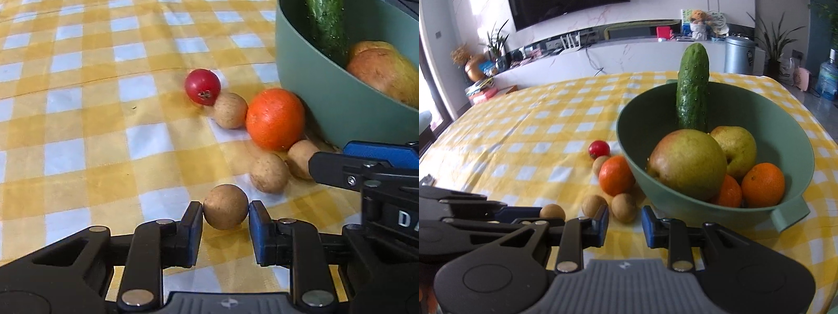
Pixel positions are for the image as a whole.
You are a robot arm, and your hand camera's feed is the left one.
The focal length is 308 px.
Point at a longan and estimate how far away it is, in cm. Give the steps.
Location: (225, 206)
Edges: (225, 184), (225, 230)
Span in pixels = 230 - 184 = 46 px
Physical span ≈ 2.4 cm
Distance from the camera = focal length · physical span / span in pixels = 308 · 2.4 / 46 = 16.1 cm
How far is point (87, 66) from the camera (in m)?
0.256
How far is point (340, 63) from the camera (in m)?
0.253
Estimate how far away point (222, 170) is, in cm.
20.7
